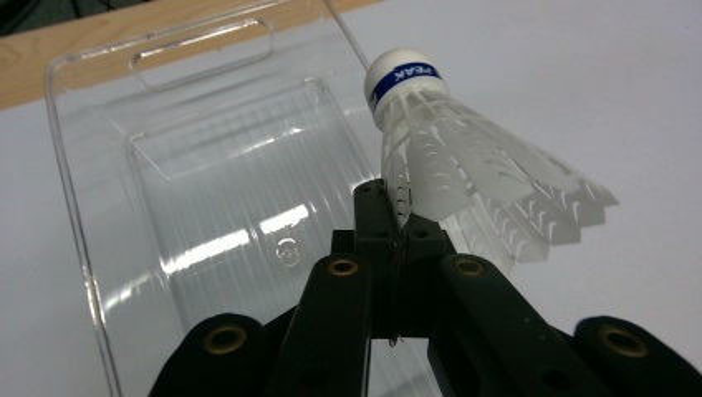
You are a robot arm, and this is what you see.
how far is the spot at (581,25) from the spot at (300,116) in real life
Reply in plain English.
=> Approximately 27.1cm.
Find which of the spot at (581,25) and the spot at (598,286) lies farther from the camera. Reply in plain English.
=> I think the spot at (581,25).
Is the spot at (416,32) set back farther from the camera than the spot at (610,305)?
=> Yes.
